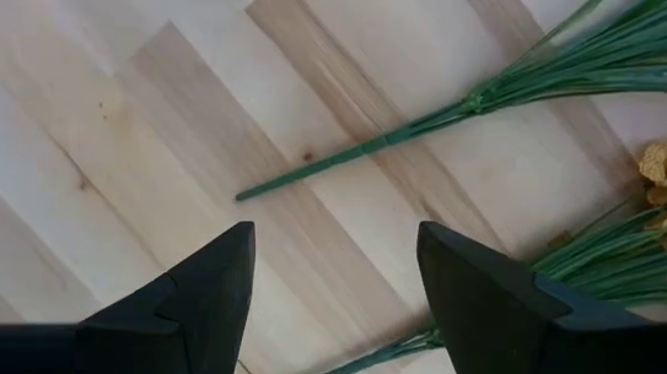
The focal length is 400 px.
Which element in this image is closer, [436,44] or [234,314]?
[234,314]

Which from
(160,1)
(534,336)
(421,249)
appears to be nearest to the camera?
(534,336)

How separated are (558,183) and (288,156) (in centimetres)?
13.6

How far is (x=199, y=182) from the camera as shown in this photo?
0.204m

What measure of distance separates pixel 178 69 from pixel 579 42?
18.8 cm

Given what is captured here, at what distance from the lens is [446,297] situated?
0.304 ft

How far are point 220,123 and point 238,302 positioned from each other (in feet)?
0.428

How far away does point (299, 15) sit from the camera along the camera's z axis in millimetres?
186

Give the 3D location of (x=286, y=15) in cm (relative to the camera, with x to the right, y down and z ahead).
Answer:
(-2.2, -8.2, 18.6)

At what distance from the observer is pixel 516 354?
70 mm

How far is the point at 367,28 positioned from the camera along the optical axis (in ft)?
0.614

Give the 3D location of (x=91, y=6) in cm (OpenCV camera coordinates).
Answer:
(-11.9, -8.9, 18.4)

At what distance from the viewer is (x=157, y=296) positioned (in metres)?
0.063

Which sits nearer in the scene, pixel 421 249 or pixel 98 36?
pixel 421 249

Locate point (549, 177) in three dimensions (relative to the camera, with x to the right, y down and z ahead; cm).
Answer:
(10.7, -0.5, 20.3)

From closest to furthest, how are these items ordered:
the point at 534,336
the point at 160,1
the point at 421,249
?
1. the point at 534,336
2. the point at 421,249
3. the point at 160,1

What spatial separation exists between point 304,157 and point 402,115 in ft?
0.173

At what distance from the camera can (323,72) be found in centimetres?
19.2

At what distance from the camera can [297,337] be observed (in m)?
0.224

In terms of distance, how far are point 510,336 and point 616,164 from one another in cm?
17.3

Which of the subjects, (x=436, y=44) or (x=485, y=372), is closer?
(x=485, y=372)

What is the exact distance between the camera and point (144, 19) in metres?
0.186

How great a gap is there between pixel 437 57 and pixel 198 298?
16.6 centimetres
